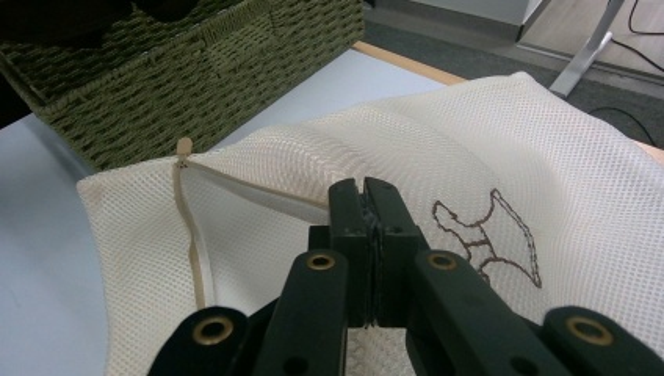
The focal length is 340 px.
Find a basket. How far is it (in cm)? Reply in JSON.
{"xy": [179, 79], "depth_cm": 31.8}
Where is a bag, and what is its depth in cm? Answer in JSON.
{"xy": [531, 188], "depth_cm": 28.2}
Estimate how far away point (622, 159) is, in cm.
27.7
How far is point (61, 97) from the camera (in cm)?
26.1
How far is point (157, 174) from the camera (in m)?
0.182
